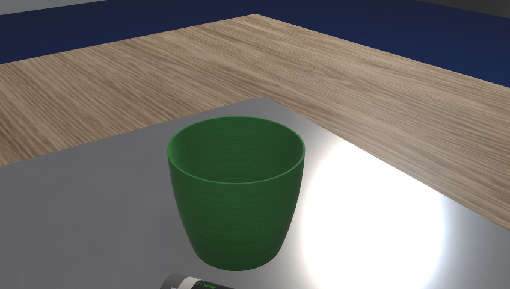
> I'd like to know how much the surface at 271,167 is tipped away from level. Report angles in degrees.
~82°
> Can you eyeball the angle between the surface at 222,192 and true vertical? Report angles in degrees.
~1°
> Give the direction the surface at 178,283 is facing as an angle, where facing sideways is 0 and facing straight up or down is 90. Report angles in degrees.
~85°
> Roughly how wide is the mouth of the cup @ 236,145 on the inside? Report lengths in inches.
~3.3 inches
